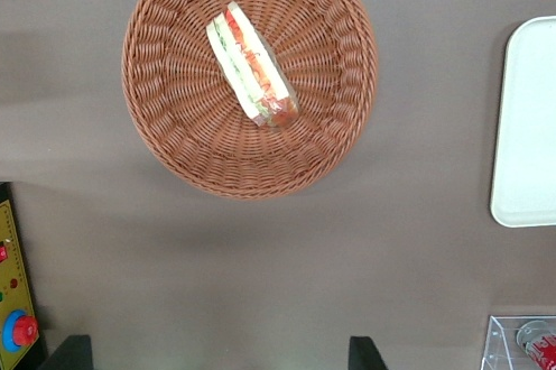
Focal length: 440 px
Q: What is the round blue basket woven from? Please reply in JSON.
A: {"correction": "the round basket is brown, not blue", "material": "it looks like wicker or a similar woven strand"}
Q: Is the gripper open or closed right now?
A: Open
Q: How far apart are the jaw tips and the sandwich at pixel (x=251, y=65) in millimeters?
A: about 346mm
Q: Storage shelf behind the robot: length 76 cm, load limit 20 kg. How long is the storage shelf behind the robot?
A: 76 cm
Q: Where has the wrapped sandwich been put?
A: The wrapped sandwich is in the round woven basket.
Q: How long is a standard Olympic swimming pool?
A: A standard Olympic swimming pool is 50 metres long.
